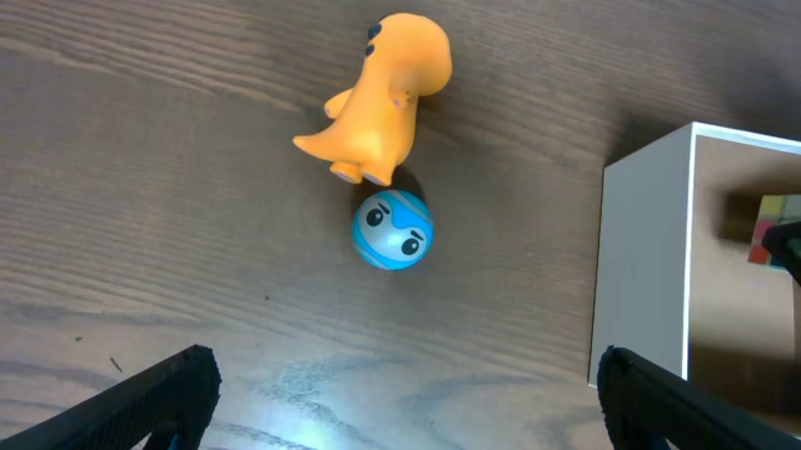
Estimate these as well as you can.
Measured from the fingertips, the orange dinosaur is 224 mm away.
Measured from the fingertips, the blue face ball is 178 mm away.
